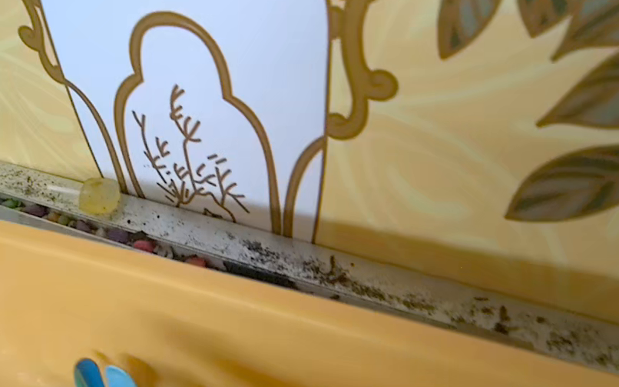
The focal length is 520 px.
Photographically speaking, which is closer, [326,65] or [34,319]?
[34,319]

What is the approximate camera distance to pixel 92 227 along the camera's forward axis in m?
0.243

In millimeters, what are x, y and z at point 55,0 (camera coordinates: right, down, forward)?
(-101, -74, 195)

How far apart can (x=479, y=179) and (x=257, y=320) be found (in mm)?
104

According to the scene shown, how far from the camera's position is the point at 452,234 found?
22.4cm

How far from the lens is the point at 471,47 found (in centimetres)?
17.4

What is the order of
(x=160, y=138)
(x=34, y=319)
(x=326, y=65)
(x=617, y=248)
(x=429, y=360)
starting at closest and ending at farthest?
(x=429, y=360)
(x=34, y=319)
(x=326, y=65)
(x=617, y=248)
(x=160, y=138)

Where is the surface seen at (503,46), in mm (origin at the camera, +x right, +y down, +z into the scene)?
(50, -38, 172)

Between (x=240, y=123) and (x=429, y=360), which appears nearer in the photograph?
(x=429, y=360)

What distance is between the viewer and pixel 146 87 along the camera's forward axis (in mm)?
214

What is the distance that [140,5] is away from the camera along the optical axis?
0.188 m

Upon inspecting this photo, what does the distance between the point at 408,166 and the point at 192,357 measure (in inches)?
4.08

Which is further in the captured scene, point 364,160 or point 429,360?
point 364,160

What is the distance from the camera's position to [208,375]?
15.2 centimetres

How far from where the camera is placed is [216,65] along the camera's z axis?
19.8 centimetres

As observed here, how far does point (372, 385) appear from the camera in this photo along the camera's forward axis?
0.444ft

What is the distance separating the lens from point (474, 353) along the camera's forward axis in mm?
125

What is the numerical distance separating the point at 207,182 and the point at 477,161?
109 mm

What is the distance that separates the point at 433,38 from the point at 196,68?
0.268ft

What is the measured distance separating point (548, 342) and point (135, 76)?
0.185 metres

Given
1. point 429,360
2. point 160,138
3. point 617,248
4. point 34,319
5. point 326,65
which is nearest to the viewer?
point 429,360

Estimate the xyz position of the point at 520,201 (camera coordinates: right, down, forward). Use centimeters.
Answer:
(6.6, 0.4, 20.6)

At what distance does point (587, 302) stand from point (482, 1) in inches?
4.74
